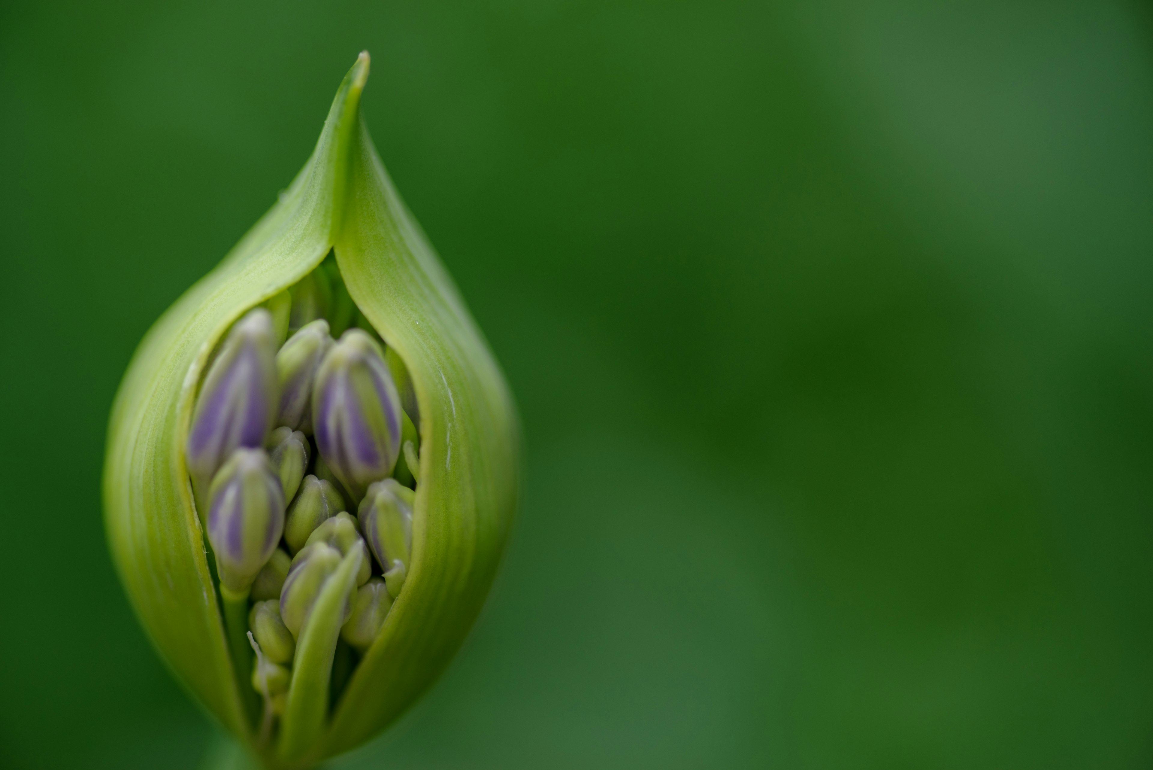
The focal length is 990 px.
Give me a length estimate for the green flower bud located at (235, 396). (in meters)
0.013 metres.
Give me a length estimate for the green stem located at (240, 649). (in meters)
0.010 metres.
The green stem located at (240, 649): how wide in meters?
0.002 metres.
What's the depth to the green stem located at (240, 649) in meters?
0.076 metres.
